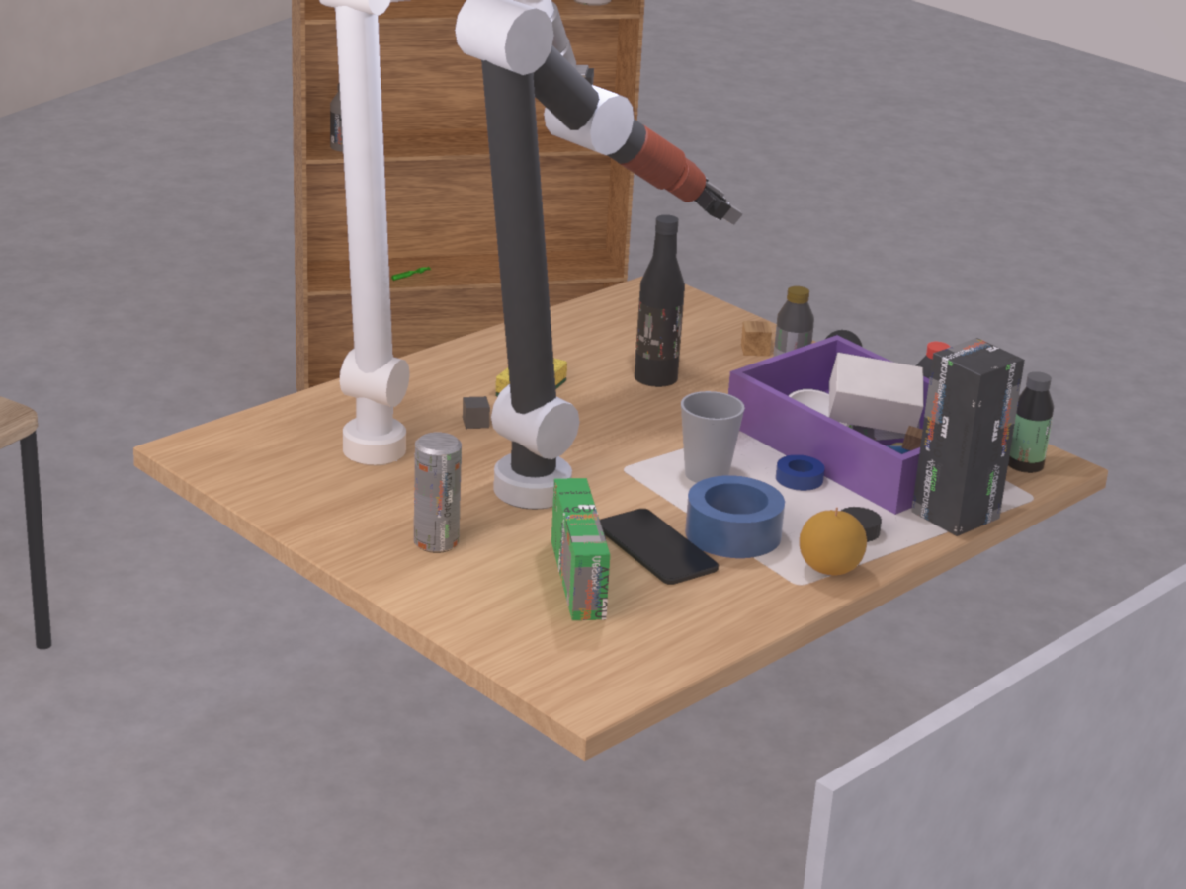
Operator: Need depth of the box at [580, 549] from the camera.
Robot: 2.36 meters
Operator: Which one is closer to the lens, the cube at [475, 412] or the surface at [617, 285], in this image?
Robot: the cube at [475, 412]
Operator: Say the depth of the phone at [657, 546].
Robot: 2.53 meters
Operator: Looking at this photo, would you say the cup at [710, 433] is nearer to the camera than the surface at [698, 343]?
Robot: yes
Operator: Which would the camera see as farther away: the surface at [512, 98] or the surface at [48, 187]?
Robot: the surface at [48, 187]
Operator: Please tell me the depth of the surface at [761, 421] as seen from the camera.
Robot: 2.79 meters
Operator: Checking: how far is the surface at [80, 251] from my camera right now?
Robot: 5.46 meters
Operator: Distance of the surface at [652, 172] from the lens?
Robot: 2.62 meters
